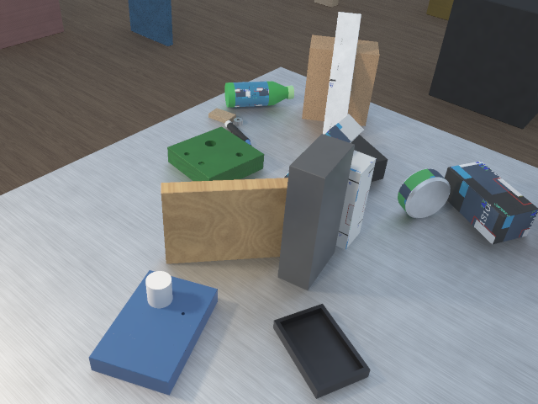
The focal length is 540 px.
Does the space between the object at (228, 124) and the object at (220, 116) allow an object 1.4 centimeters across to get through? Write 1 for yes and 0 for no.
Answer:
0
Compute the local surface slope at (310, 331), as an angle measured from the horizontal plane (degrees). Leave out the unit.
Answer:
0
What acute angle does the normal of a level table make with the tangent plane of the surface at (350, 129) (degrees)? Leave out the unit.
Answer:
60
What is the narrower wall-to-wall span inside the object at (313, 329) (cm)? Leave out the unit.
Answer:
6.3
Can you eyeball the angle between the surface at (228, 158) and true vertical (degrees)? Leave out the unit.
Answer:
90
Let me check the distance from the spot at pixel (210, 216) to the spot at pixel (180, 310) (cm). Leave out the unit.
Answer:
13.8
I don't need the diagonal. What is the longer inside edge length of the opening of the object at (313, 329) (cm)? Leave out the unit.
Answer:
10.4
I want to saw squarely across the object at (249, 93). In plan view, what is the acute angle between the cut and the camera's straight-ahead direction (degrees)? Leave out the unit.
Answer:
13
